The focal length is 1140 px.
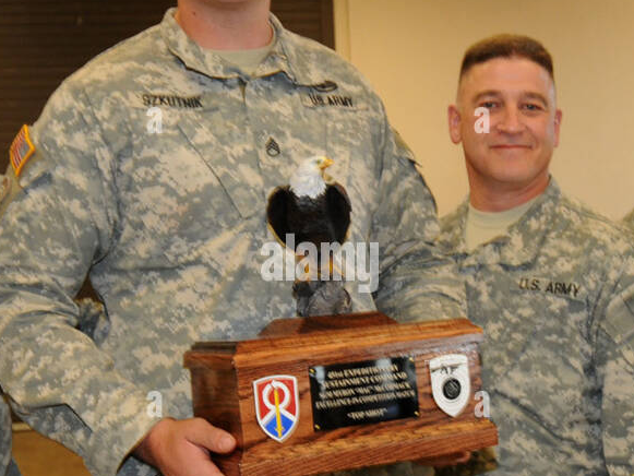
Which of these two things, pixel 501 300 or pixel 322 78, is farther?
pixel 501 300

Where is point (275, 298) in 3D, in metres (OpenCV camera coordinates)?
(-0.06, 0.09, 1.67)

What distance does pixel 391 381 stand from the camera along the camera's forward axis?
4.96 feet

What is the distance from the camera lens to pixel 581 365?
6.87 ft

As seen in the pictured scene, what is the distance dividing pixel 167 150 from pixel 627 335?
907 mm

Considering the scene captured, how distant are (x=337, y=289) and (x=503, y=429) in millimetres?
639

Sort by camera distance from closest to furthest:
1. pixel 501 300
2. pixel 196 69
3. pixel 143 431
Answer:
pixel 143 431, pixel 196 69, pixel 501 300

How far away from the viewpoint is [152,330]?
164 centimetres

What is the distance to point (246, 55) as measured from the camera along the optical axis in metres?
1.78

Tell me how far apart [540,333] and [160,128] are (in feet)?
2.78

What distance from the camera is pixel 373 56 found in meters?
8.89

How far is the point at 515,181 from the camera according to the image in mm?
2205

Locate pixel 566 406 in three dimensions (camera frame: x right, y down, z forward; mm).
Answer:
(461, 311, 2090)

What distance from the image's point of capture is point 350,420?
147 cm

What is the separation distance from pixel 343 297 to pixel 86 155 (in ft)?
1.37

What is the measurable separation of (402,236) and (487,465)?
1.69 ft

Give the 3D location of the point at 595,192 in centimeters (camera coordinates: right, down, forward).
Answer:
(228, -37, 938)

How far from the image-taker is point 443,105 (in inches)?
352

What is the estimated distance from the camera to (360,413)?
148 centimetres

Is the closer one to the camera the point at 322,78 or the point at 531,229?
the point at 322,78

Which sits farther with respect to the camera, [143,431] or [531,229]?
[531,229]

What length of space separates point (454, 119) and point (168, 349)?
982 millimetres

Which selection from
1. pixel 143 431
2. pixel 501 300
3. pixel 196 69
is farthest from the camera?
pixel 501 300
